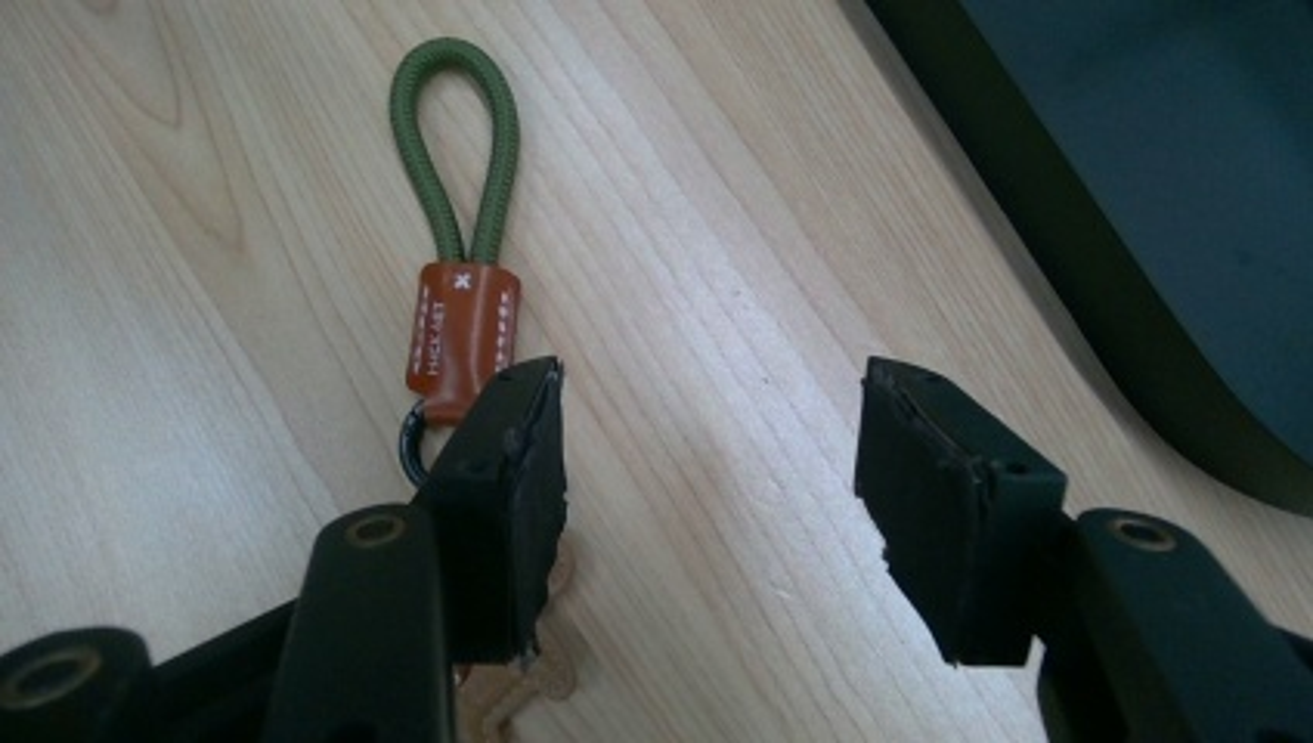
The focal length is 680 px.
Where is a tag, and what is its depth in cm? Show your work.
Pixel: (466, 304)
Edge pixels: (411, 338), (513, 352)
Span in the image = sqrt((513 - 411)^2 + (352 - 338)^2) = 103 px
Physical span ≈ 2.5 cm
Depth = focal length * physical span / span in the image = 680 * 2.5 / 103 = 16.5 cm
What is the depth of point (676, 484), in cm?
17.0
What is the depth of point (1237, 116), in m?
0.188
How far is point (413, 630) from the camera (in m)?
0.055
